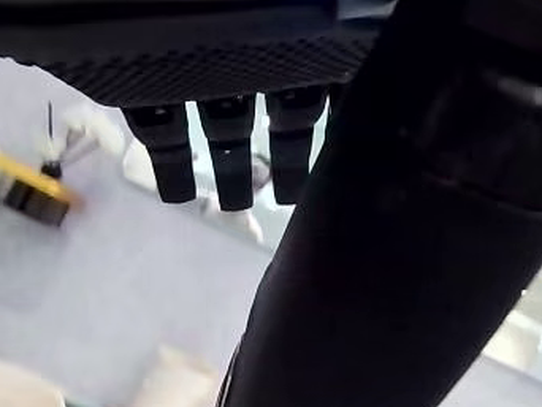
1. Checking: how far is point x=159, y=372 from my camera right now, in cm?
Roughly 58.8 centimeters.
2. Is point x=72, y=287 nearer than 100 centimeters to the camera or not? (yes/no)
Yes.
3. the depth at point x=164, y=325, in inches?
Roughly 25.2 inches.
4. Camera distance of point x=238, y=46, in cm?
Roughly 6.4 centimeters.
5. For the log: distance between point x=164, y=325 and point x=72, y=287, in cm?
Roughly 13.4 centimeters.
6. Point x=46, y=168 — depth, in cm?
Roughly 64.6 centimeters.
